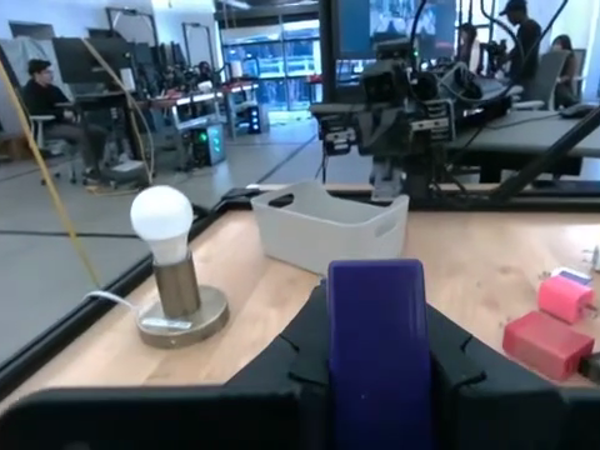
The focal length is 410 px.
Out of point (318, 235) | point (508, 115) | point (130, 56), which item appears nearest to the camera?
point (318, 235)

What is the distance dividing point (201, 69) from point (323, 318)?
519.3cm

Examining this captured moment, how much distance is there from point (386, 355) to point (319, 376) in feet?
0.04

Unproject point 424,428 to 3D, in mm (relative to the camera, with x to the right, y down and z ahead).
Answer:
(20, 33, 64)

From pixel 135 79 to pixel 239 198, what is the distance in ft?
11.98

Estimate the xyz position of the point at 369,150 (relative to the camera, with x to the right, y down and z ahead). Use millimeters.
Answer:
(90, -96, 519)

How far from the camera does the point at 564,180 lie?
795mm

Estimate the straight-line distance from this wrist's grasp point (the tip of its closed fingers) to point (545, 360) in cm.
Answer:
30.7

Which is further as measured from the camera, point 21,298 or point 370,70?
point 21,298

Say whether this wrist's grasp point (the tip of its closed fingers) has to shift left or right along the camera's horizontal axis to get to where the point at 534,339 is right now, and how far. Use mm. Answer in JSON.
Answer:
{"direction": "right", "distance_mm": 188}

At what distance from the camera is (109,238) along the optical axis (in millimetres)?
2963

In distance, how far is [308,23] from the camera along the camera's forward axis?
15.670 ft

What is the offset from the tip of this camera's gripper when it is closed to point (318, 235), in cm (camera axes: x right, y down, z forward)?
(0.7, -0.7, 40.1)

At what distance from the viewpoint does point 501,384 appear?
2.23 inches

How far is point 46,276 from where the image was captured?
2.43 meters

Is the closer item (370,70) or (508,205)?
(370,70)

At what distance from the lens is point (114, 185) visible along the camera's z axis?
13.503 ft

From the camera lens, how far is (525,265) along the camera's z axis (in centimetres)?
51.2

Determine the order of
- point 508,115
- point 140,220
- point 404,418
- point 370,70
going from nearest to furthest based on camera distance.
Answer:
point 404,418, point 140,220, point 370,70, point 508,115

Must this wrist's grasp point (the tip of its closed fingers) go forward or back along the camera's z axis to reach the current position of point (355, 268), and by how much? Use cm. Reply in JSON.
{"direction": "back", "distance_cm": 3.8}

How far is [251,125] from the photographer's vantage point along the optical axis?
17.202ft

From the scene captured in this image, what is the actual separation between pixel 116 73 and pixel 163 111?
0.65 meters

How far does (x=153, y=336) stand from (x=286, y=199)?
32.1 cm

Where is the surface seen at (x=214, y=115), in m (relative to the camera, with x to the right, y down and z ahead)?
(-1.009, -1.297, 4.873)

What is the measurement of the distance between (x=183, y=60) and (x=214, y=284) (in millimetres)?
4766

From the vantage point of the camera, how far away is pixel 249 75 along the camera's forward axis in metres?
5.00
